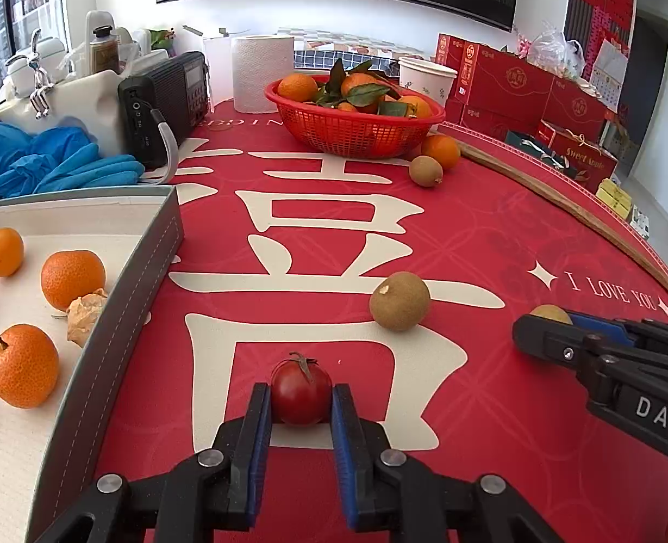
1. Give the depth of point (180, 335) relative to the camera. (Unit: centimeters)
14.0 cm.
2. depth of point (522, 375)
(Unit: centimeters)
14.4 cm.
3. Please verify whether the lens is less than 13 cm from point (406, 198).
No.
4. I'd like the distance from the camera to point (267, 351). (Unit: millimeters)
140 mm.
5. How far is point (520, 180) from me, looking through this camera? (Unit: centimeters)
30.9 cm.
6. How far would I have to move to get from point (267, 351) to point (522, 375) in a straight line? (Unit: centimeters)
12.6 cm.
